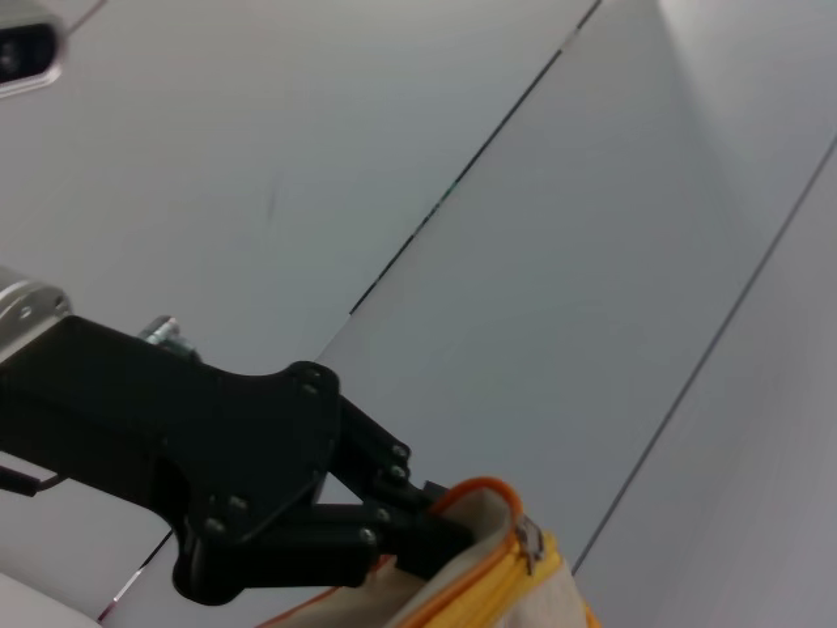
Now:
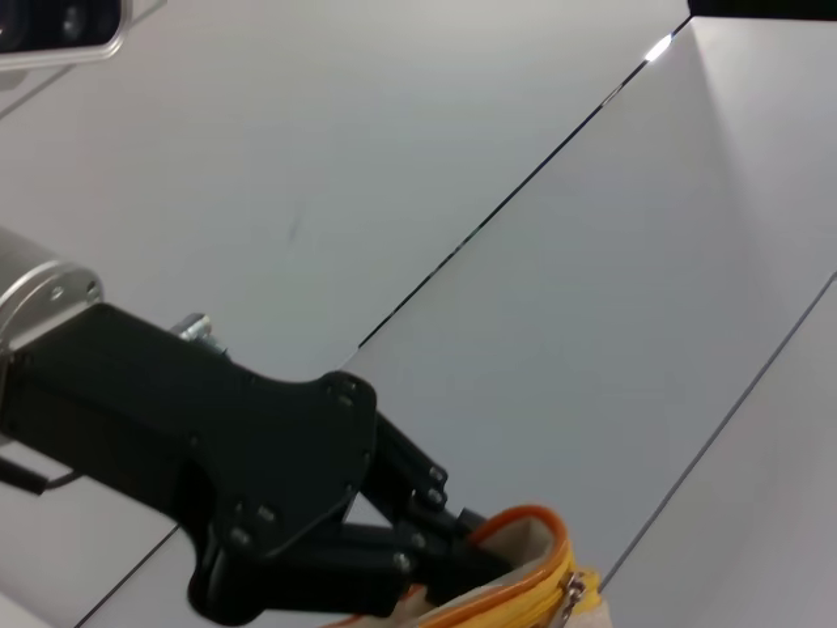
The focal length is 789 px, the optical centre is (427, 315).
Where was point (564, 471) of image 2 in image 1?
[554, 417]
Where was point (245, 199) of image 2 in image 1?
[215, 186]
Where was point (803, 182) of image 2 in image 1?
[763, 108]
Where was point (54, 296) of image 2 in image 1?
[23, 315]
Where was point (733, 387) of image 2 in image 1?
[708, 318]
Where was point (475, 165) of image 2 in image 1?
[440, 125]
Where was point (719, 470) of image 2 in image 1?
[701, 399]
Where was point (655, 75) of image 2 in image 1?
[611, 15]
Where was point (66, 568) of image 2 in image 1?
[87, 561]
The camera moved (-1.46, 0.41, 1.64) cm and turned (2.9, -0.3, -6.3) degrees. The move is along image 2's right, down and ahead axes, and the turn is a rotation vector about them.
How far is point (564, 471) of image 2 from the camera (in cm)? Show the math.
Same point in image 1: (554, 417)
Lens distortion: small
Without the rotation = (554, 417) rotated by (-2.9, 0.3, 6.3) degrees = (545, 472)
Disparity in x = 545 − 564 = -19 px
Pixels from centre = 545 − 427 = 118 px
Depth = (focal length × move right − pixels from centre × move ahead) / disparity = (789 × (-1.46) − 118 × 1.64) / (-19) = (-1151.94 − 193.52) / (-19) = -1345.46 / (-19) = 70.8 cm
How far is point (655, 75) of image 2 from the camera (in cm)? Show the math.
Same point in image 1: (611, 15)
Lens distortion: small
Without the rotation = (611, 15) rotated by (-2.9, 0.3, 6.3) degrees = (641, 81)
Disparity in x = 641 − 655 = -14 px
Pixels from centre = 641 − 427 = 214 px
Depth = (focal length × move right − pixels from centre × move ahead) / disparity = (789 × (-1.46) − 214 × 1.64) / (-14) = (-1151.94 − 350.96) / (-14) = -1502.9 / (-14) = 107.4 cm
